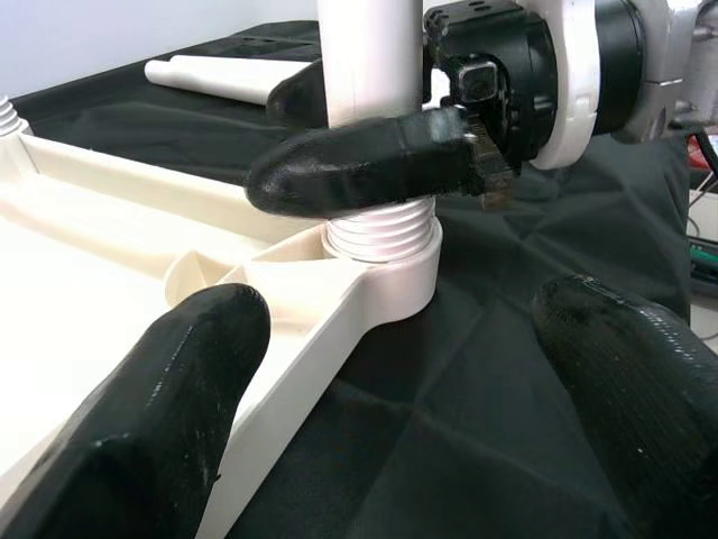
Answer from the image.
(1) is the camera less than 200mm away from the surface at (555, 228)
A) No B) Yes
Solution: A)
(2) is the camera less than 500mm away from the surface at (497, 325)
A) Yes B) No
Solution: A)
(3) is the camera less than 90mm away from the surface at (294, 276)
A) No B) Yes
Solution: A)
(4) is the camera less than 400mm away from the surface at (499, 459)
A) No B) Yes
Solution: B)
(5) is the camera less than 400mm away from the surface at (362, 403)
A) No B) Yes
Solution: B)
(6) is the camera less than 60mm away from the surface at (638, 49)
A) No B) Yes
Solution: A)
